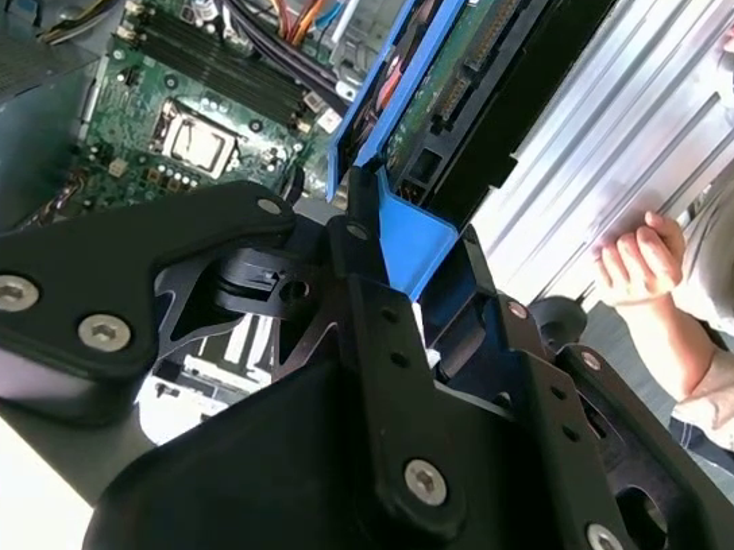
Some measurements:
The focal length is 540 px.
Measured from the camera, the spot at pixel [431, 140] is 5.1 inches away.
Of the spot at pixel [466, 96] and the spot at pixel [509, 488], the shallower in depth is the spot at pixel [509, 488].
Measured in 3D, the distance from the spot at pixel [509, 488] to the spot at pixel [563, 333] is 20.4 inches.
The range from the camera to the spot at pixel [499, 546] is 2.7 inches.
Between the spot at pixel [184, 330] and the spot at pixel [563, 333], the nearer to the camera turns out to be the spot at pixel [184, 330].
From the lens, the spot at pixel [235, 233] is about 3.8 inches away.
